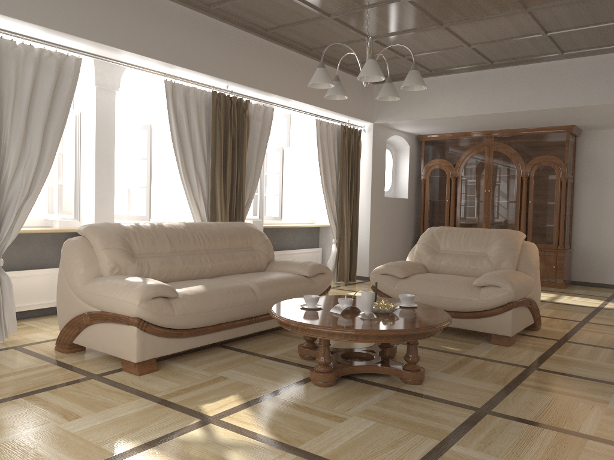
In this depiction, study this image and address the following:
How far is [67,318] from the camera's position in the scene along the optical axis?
12.0 ft

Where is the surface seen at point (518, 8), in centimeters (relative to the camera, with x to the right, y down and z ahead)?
(191, -200, 481)

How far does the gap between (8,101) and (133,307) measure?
189cm

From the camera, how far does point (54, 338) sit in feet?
13.3

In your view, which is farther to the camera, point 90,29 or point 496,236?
point 496,236

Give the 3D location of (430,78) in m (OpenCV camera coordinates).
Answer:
(1.66, -2.04, 7.17)

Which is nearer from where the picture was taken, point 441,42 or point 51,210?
point 51,210

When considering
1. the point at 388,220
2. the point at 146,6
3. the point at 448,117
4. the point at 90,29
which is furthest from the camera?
the point at 388,220

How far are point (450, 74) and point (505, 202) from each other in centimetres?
222

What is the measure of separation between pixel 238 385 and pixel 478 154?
249 inches

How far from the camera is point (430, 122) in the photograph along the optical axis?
7503 millimetres

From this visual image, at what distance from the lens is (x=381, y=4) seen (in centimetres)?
477

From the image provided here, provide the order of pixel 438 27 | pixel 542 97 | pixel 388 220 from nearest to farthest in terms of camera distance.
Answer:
pixel 438 27 < pixel 542 97 < pixel 388 220

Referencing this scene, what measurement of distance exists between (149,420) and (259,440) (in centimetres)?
58

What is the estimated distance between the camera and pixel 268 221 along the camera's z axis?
24.5 feet

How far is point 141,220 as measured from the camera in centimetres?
509

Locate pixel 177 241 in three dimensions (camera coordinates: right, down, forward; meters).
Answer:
(-1.02, 0.09, 4.18)

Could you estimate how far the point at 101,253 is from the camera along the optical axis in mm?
3656

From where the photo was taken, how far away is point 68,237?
501 cm

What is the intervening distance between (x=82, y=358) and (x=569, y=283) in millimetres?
6769

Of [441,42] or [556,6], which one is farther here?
[441,42]

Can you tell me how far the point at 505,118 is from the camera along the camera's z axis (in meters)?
7.01

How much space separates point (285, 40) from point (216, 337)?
11.7 ft
